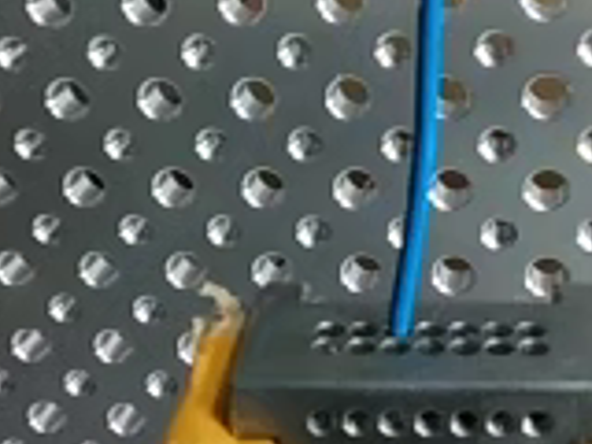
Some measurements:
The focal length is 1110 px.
Of the connector at x=427, y=375 and the spot at x=571, y=253, which has the smaller depth? The connector at x=427, y=375
Camera distance of the spot at x=427, y=405? 11.1cm
In this photo, does the spot at x=364, y=86 lie less than 10cm from the point the shot was taken from? (Y/N) N
How far are the connector at x=427, y=375 and the spot at x=364, y=86 from each other? 12.1cm
